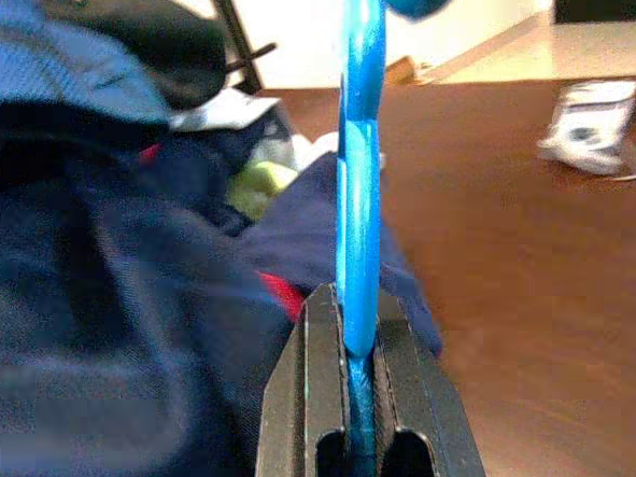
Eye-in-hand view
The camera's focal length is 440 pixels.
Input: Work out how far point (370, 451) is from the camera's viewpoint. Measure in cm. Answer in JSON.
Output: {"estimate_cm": 7.2}
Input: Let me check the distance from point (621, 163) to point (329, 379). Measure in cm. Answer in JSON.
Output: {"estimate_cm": 35.3}
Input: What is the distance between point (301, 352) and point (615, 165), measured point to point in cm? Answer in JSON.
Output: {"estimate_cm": 34.5}
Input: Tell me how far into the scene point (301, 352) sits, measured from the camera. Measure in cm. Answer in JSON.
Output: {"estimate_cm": 7.7}
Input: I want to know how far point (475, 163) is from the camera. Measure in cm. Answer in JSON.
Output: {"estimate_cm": 39.7}
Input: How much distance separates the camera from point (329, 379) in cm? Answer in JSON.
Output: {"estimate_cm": 7.1}
